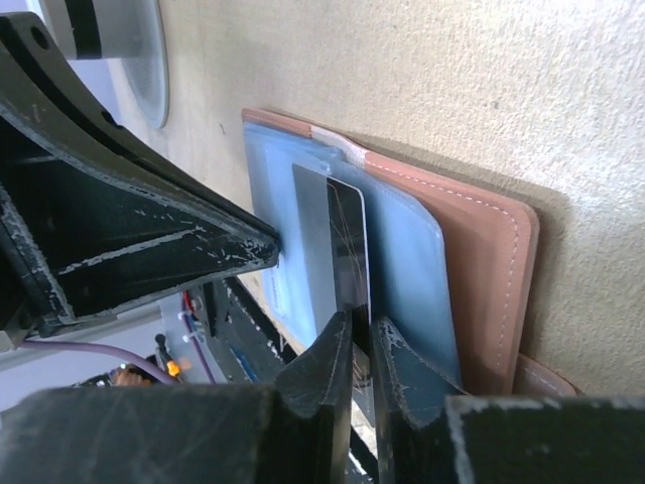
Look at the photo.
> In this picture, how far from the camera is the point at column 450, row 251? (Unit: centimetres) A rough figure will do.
Seen from the camera, the point at column 450, row 251 lies at a depth of 11 cm.
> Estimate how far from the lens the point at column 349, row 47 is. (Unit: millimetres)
From the lens, the point at column 349, row 47 is about 135 mm away.
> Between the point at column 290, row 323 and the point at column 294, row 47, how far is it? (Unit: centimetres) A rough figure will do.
Straight-line distance, the point at column 294, row 47 to the point at column 290, row 323: 12 cm.
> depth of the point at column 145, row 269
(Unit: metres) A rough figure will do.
The camera is separated from the point at column 145, row 269 by 0.18 m.
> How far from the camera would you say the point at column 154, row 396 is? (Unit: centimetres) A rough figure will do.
Measured from the camera, the point at column 154, row 396 is 3 cm away.
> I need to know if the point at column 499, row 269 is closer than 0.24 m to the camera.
Yes.
